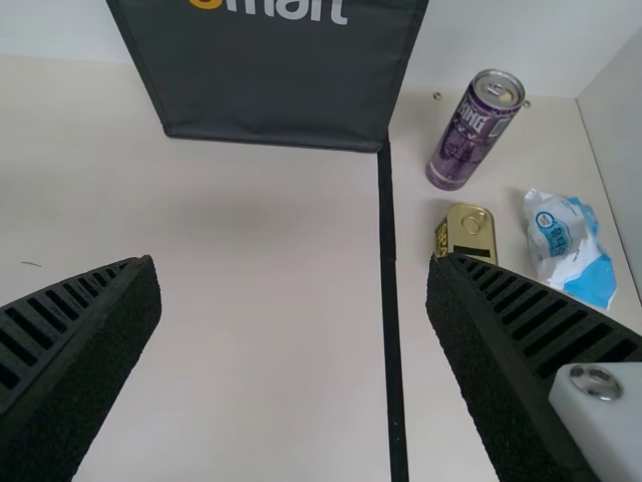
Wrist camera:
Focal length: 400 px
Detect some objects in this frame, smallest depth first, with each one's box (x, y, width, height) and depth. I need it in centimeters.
purple soda can: [426, 69, 100, 122], 39.3 cm
blue and white packet: [524, 189, 93, 120], 42.3 cm
black fabric bin: [107, 0, 320, 152], 43.2 cm
gold tin can: [435, 203, 63, 62], 44.9 cm

